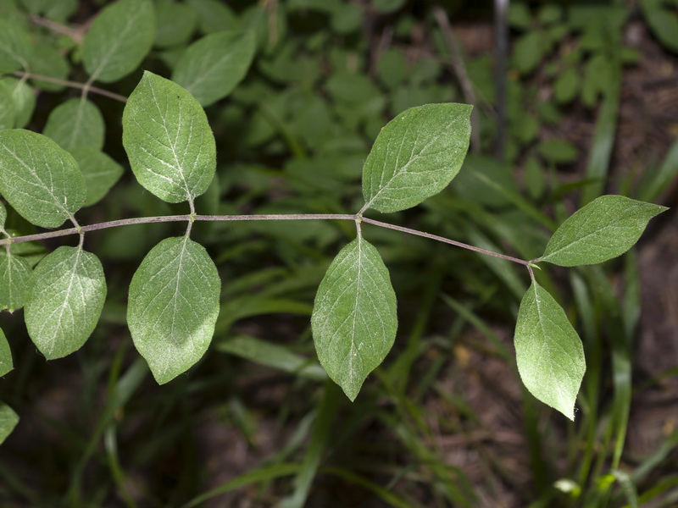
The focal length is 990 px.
What's the biggest dimension of the leaf with pointed apex seen at (353, 316)?
Answer:
Looks like 5cm.
